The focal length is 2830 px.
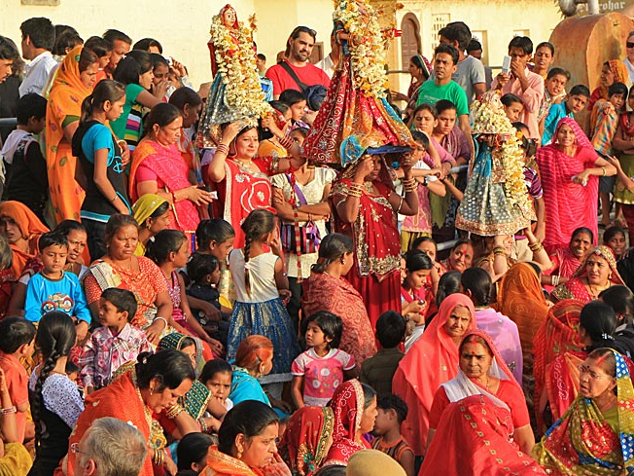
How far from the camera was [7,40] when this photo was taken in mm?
19094

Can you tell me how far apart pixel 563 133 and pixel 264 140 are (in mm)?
4155

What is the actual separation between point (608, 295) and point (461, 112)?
24.7 ft

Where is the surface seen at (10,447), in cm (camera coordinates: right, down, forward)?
(-155, 105, 1427)

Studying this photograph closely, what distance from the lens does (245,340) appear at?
52.5ft

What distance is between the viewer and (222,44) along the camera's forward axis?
2035cm

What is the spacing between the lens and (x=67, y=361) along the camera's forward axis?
14716mm

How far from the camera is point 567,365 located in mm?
15602

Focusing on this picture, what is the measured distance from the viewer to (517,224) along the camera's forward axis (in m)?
21.4

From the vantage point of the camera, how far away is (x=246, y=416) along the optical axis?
11905 millimetres

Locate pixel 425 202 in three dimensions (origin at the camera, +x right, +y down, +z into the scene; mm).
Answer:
(862, -278, 22486)

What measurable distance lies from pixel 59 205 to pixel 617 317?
4.29 meters

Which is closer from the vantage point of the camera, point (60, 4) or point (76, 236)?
point (76, 236)

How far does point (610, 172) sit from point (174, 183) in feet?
19.7

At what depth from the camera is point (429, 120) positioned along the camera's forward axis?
22.9 m

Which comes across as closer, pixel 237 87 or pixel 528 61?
pixel 237 87

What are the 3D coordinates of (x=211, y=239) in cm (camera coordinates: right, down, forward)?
(-68, 1, 1811)

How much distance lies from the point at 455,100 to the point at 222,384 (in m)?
10.4

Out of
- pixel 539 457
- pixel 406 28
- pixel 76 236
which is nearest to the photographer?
pixel 539 457

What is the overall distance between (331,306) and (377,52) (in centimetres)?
255

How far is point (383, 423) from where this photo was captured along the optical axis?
14.8 meters

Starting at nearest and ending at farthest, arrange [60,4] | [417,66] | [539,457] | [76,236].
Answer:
[539,457] < [76,236] < [417,66] < [60,4]
